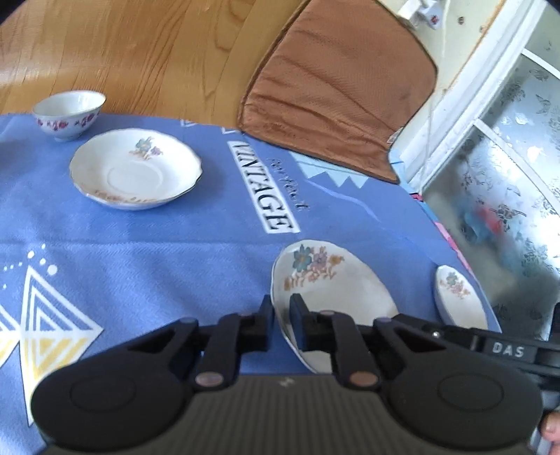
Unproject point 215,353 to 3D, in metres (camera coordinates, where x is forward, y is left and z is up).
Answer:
(0.071, 0.021, -0.034)

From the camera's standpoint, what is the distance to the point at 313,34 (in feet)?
0.980

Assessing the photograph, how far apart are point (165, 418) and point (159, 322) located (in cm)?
9.8

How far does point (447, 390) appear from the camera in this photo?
0.048 meters

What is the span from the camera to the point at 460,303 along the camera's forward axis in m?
0.274

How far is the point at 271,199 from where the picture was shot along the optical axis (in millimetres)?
254

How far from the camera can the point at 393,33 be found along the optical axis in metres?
0.311

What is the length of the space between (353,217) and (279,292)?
6.72 inches

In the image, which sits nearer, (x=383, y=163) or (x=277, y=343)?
(x=277, y=343)

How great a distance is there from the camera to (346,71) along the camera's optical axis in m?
0.364

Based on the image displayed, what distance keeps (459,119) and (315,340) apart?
66.7 centimetres

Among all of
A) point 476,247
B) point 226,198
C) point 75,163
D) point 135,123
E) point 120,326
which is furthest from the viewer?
point 476,247

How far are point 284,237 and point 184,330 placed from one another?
0.491 ft

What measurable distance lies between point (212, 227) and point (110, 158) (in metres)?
0.119

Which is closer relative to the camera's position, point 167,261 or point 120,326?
point 120,326

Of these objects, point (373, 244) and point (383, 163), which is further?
point (383, 163)

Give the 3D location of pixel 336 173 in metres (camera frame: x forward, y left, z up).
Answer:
(0.380, -0.074, 0.101)

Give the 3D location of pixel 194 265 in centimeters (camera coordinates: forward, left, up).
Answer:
(16.4, 6.1, -1.6)

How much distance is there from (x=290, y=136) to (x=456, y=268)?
1.123 ft

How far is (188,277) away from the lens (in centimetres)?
15.7

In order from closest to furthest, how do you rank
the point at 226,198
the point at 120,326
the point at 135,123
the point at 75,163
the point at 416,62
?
the point at 120,326 → the point at 75,163 → the point at 226,198 → the point at 135,123 → the point at 416,62

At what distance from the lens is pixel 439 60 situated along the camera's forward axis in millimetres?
400

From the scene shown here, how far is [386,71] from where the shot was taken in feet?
1.233
